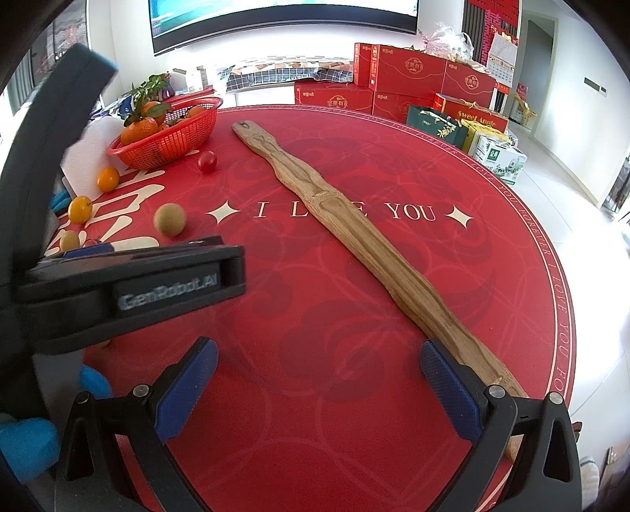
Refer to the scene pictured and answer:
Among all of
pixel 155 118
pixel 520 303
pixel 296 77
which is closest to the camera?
pixel 520 303

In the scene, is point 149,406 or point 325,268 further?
point 325,268

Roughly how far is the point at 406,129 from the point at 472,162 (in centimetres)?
10.6

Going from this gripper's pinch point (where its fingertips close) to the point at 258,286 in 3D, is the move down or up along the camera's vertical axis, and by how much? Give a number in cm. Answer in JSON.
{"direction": "up", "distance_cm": 2.7}

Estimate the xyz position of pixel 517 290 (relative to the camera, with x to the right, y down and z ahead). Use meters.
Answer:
(0.143, 0.015, 0.129)

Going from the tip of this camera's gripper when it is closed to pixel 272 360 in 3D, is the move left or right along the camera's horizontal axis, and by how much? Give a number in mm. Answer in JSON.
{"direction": "left", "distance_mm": 23}

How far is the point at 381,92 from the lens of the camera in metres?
1.00

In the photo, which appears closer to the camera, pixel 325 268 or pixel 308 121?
pixel 325 268

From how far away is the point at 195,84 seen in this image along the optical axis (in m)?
1.15

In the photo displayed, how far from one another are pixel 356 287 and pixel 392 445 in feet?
0.28

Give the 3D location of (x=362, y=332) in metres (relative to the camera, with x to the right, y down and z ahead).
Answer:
(0.023, 0.032, 0.119)

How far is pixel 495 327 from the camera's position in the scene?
115 millimetres

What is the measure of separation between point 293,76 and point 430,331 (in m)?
1.53

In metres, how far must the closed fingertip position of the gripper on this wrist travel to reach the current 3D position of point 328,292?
0.02

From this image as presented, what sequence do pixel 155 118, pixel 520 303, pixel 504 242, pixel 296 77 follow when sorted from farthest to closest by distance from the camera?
1. pixel 296 77
2. pixel 155 118
3. pixel 504 242
4. pixel 520 303

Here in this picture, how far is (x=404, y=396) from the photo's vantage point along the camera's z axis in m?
0.10

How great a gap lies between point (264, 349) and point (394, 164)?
20.7 centimetres

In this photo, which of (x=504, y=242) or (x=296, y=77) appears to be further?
(x=296, y=77)

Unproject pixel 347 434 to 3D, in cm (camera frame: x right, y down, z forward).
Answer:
(1.3, 7.2, 8.8)

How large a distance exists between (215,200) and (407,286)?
0.16 meters

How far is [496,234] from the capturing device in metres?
0.16

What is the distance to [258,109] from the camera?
1.134 feet

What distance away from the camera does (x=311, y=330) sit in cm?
11.9

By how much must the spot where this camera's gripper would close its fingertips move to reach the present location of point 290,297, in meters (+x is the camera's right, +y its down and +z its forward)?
(-0.015, -0.021, 0.002)

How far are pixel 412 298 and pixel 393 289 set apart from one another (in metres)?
0.01

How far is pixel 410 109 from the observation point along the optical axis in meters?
0.96

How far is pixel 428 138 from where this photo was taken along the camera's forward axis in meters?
0.28
